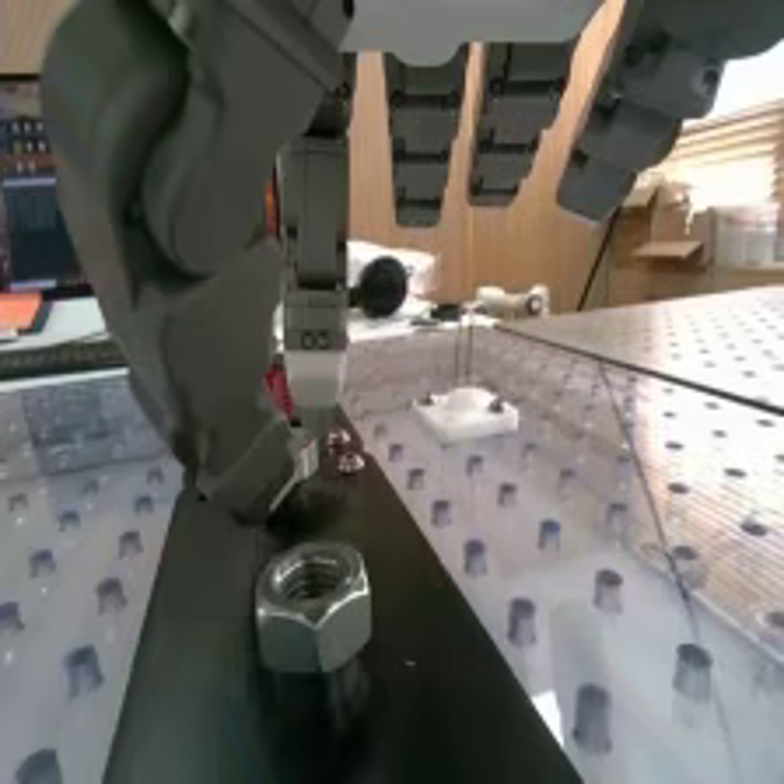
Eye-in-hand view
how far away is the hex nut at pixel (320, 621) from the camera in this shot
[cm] Around 7.4 cm.
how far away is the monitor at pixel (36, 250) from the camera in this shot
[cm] Around 91.6 cm.
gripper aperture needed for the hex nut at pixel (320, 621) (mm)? Just about 18 mm.
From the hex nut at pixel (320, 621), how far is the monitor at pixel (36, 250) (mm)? Roughly 1109 mm.
